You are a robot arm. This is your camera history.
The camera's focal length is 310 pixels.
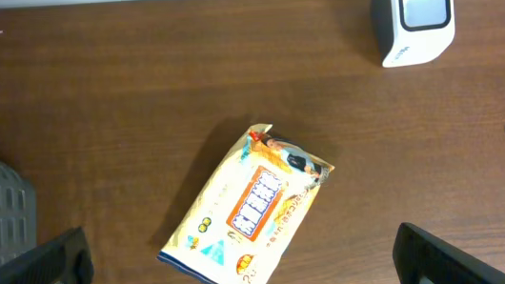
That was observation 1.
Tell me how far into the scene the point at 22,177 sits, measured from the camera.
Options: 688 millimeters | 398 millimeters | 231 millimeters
398 millimeters
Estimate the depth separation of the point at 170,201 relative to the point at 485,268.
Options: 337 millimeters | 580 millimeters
337 millimeters
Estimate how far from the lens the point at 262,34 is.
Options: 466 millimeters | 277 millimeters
466 millimeters
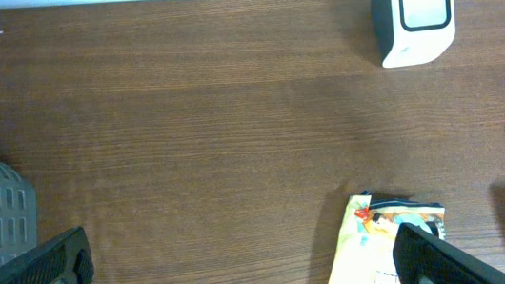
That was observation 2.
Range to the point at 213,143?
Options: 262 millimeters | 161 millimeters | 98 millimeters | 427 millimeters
427 millimeters
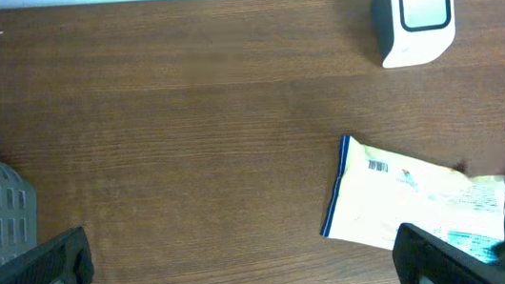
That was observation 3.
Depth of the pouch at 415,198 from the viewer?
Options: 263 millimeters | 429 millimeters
429 millimeters
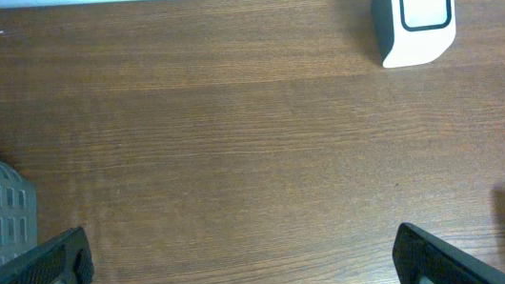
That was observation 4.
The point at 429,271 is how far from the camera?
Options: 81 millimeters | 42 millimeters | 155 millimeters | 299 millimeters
81 millimeters
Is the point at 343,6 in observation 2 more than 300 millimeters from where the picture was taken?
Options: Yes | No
Yes
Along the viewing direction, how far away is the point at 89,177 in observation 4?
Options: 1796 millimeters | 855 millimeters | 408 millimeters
408 millimeters
